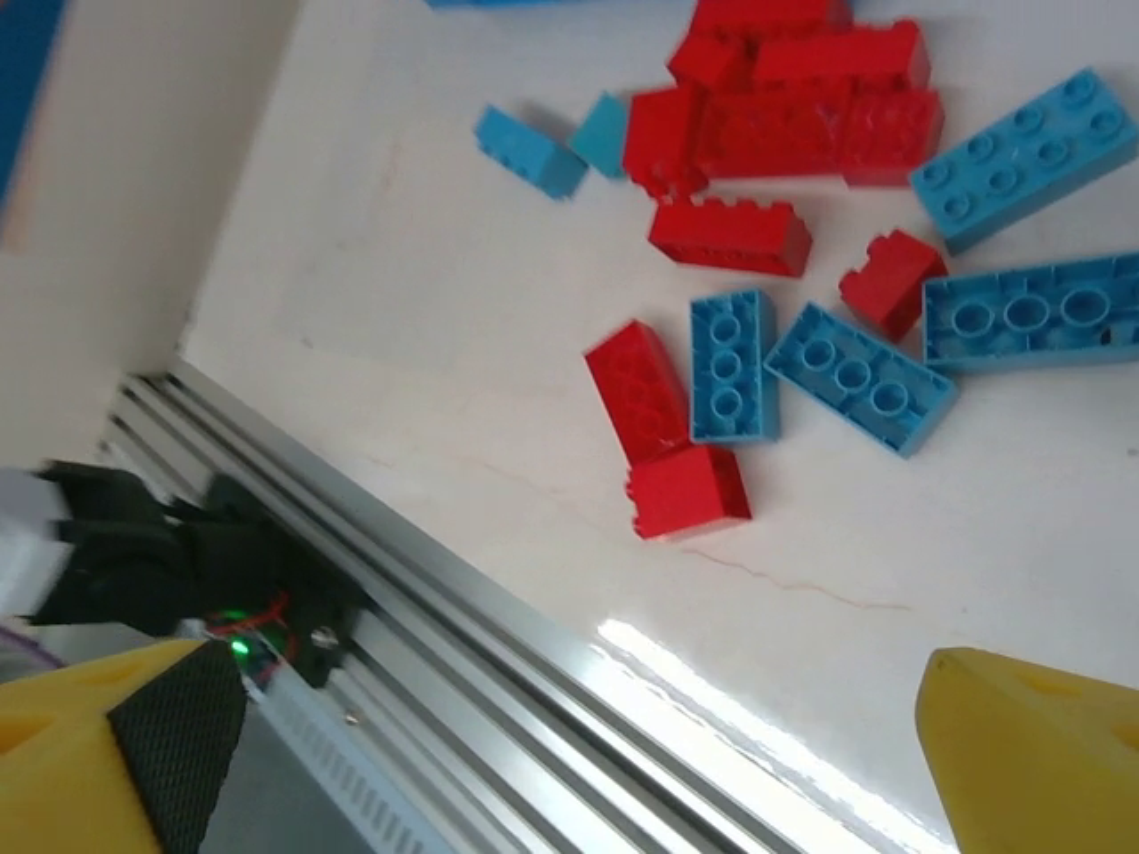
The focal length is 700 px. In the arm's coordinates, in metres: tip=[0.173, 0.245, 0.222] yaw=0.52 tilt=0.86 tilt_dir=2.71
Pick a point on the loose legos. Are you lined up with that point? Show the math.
Loose legos: pixel (730, 365)
Going straight down, the gripper lands at: (881, 608)
Error right in the image: about -0.051 m
Error up in the image: about 0.101 m
Image right, in the arm's axes = (cos(yaw), sin(yaw)) = (cos(0.52), sin(0.52)) = (0.868, 0.497)
Image up, in the arm's axes = (-sin(yaw), cos(yaw)) = (-0.497, 0.868)
Move = error right * image right + error up * image up = -0.051 * (0.868, 0.497) + 0.101 * (-0.497, 0.868) = (-0.094, 0.062) m
New position = tip + move = (0.173, 0.245) + (-0.094, 0.062) = (0.079, 0.307) m
Length of the move = sqrt((-0.094)^2 + 0.062^2) = 0.113 m
Lined up (within 0.02 m)? 0.113 >= 0.02, so no
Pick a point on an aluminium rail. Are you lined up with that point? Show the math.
Aluminium rail: pixel (447, 623)
Going straight down, the gripper lands at: (881, 608)
Error right in the image: about -0.233 m
Error up in the image: about -0.017 m
Image right, in the arm's axes = (cos(yaw), sin(yaw)) = (cos(0.52), sin(0.52)) = (0.868, 0.497)
Image up, in the arm's axes = (-sin(yaw), cos(yaw)) = (-0.497, 0.868)
Move = error right * image right + error up * image up = -0.233 * (0.868, 0.497) + (-0.017) * (-0.497, 0.868) = (-0.194, -0.131) m
New position = tip + move = (0.173, 0.245) + (-0.194, -0.131) = (-0.021, 0.114) m
Length of the move = sqrt((-0.194)^2 + (-0.131)^2) = 0.234 m
Lined up (within 0.02 m)? 0.234 >= 0.02, so no
